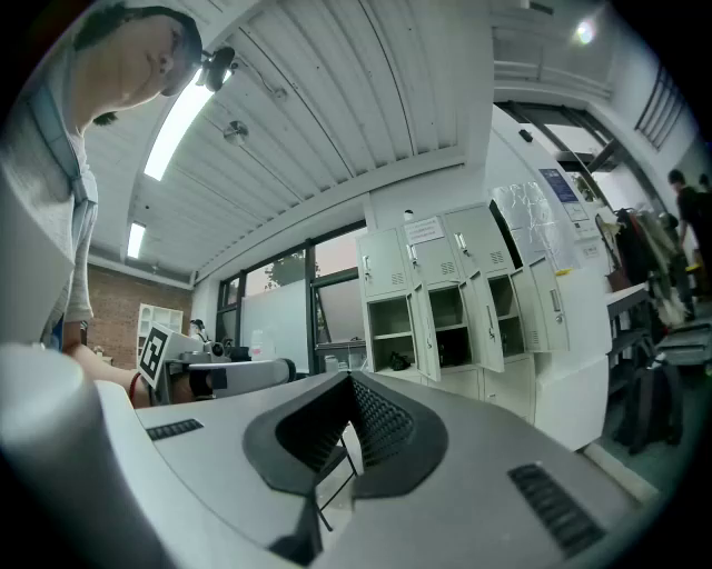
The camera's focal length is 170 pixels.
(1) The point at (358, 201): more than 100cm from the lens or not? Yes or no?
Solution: Yes
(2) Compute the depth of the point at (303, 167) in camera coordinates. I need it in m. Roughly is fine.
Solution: 1.56m
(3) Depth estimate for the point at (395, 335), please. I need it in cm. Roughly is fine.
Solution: 93cm
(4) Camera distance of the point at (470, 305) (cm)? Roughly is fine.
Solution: 73cm
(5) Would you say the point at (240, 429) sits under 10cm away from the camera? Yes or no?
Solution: Yes
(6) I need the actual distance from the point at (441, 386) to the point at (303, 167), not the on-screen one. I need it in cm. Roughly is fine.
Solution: 223cm
